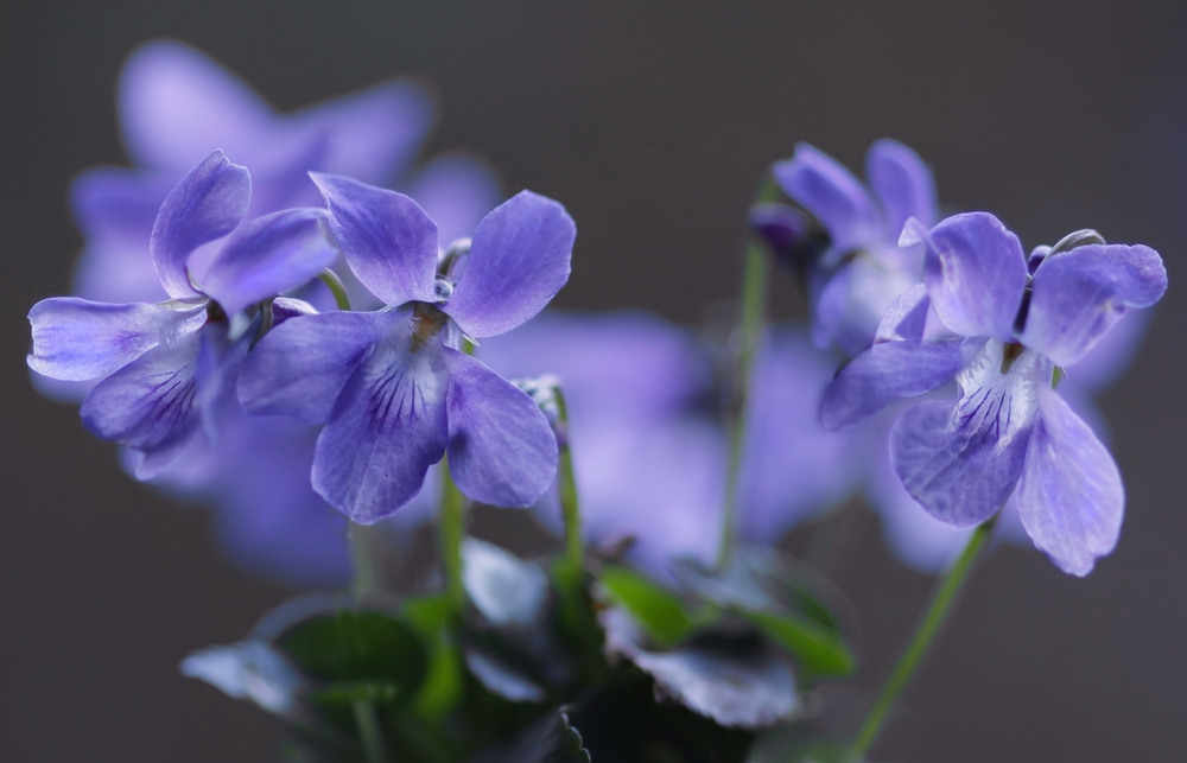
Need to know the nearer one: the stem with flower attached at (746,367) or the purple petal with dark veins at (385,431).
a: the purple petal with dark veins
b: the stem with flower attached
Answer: a
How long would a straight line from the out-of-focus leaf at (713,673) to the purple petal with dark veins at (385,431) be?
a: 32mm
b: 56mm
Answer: a
